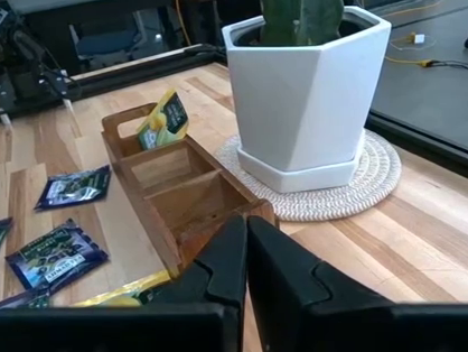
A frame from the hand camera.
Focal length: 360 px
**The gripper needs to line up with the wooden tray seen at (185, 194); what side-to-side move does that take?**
I'd say 3.8 cm left.

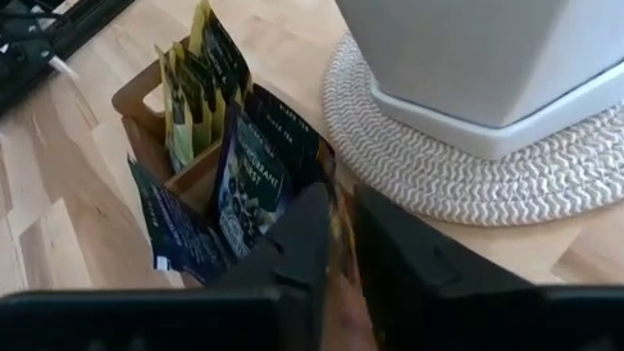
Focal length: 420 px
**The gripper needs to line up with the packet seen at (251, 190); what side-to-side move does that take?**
I'd say 3.5 cm left.

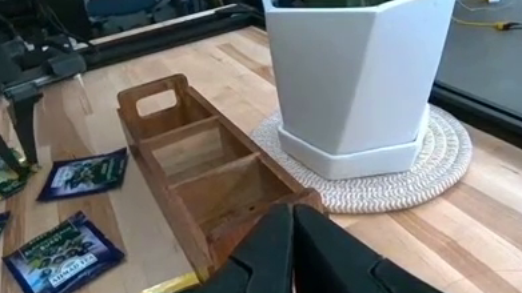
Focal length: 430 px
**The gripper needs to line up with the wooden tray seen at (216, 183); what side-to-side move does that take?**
I'd say 4.0 cm left.

